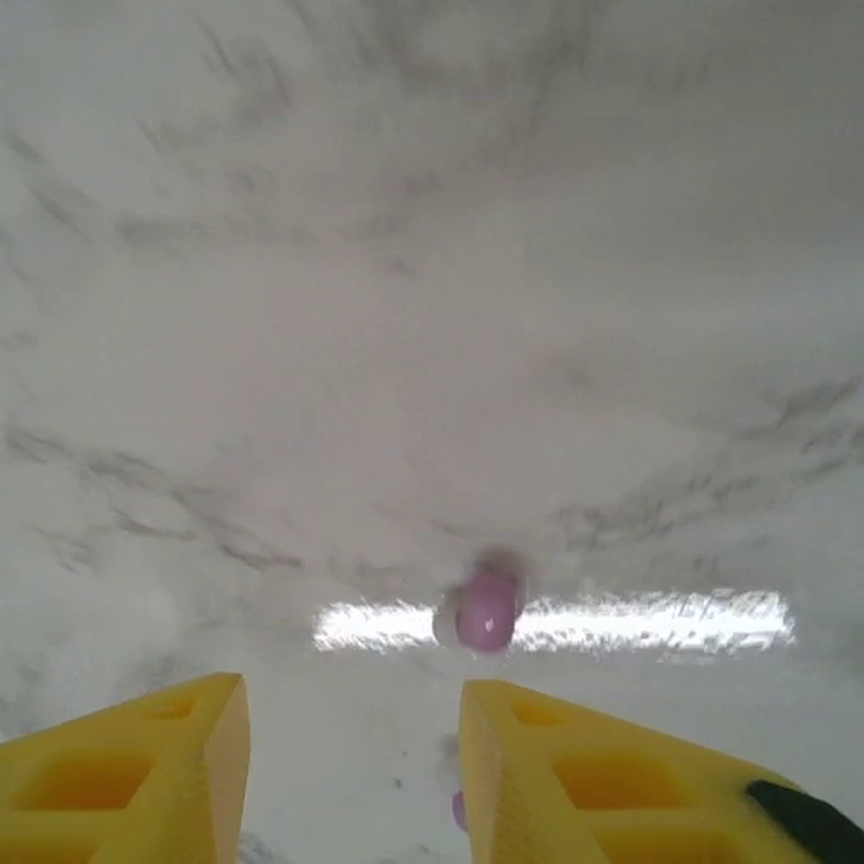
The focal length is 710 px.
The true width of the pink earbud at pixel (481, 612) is 15mm.
